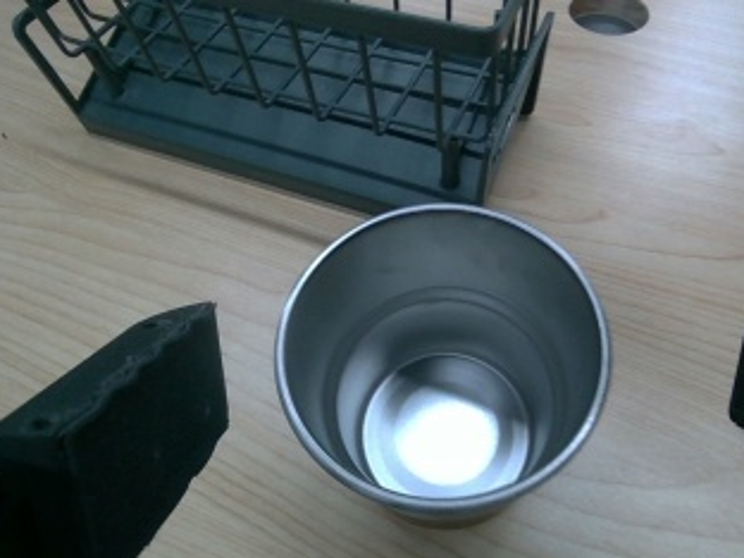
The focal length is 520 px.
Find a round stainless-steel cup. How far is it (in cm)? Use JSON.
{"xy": [442, 339], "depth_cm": 18.5}
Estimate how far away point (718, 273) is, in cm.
22.5
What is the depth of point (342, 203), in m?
0.250
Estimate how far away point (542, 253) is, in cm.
13.5
